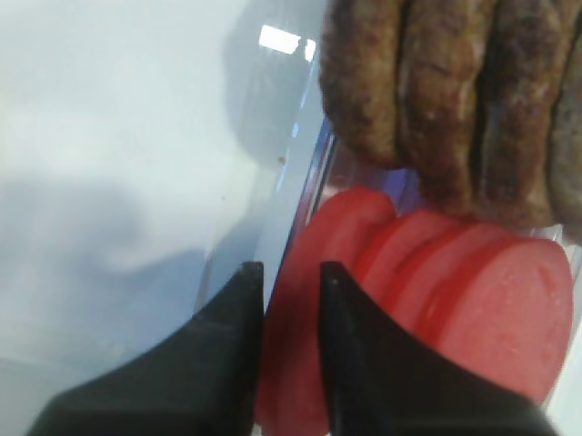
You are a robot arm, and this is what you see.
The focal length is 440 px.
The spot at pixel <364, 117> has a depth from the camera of 10.3 centimeters.
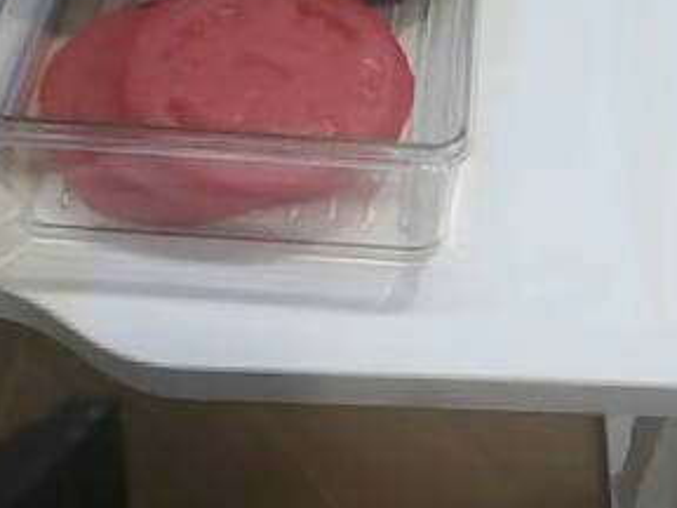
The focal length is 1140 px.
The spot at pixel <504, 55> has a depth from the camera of 37.3 centimeters.
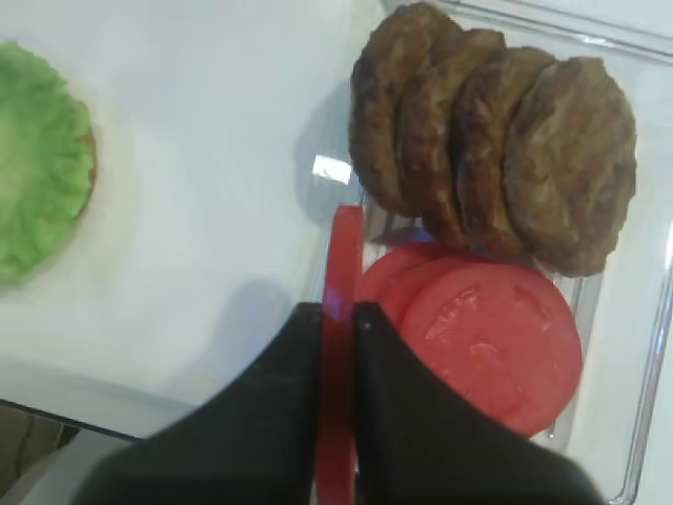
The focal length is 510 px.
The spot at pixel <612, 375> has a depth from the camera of 25.4 centimeters.
